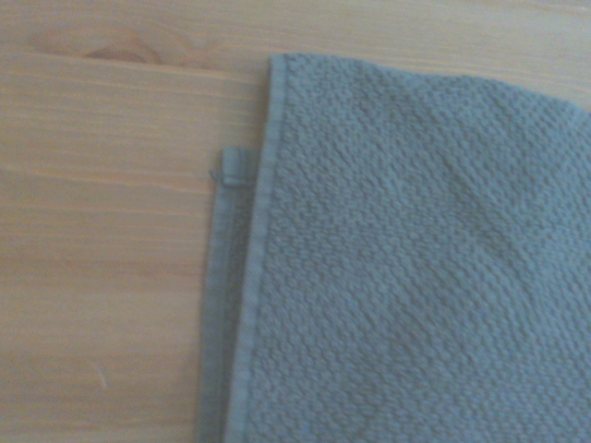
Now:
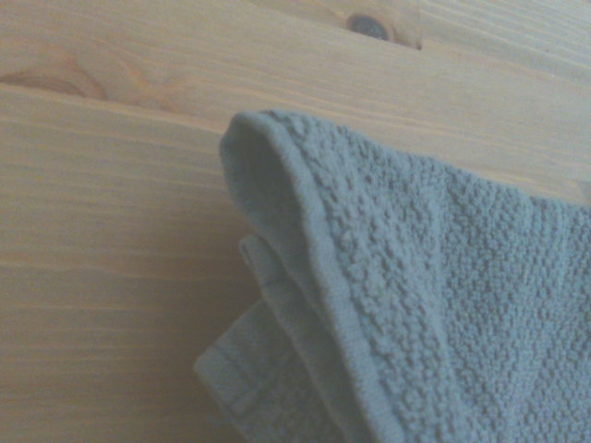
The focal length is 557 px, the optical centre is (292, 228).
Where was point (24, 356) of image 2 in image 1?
[110, 243]
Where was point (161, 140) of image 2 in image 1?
[202, 91]
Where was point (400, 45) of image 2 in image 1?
out of view
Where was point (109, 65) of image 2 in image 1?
[163, 39]
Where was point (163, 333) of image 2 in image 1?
[207, 232]
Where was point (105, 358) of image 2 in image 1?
[165, 247]
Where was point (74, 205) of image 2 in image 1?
[140, 141]
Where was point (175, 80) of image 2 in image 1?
[213, 45]
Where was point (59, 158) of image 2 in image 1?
[129, 108]
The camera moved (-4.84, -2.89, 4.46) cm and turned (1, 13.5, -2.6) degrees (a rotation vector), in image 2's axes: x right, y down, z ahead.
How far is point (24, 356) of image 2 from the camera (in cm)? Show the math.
Match in image 1: (110, 243)
Lens distortion: small
Corrected for the turn = (110, 243) rotated by (-1, -13.5, 2.6) degrees = (-52, 243)
Shift in y = 243 - 356 = -113 px
Pixels from centre = 243 - 228 = 15 px
Depth = (focal length · move down - pixels from centre · move ahead) / shift = (557 · (-2.89) - 15 · 4.46) / (-113) = (-1609.73 - 66.9) / (-113) = -1676.63 / (-113) = 14.8 cm
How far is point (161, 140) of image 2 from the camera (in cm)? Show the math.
Match in image 1: (202, 91)
Lens distortion: small
Corrected for the turn = (202, 91) rotated by (-1, -13.5, 2.6) degrees = (67, 85)
Shift in x = 67 - 161 = -94 px
Pixels from centre = 67 - 292 = -225 px
Depth = (focal length · move right - pixels from centre · move ahead) / shift = (557 · (-4.84) - (-225) · 4.46) / (-94) = (-2695.88 - (-1003.5)) / (-94) = -1692.38 / (-94) = 18.0 cm
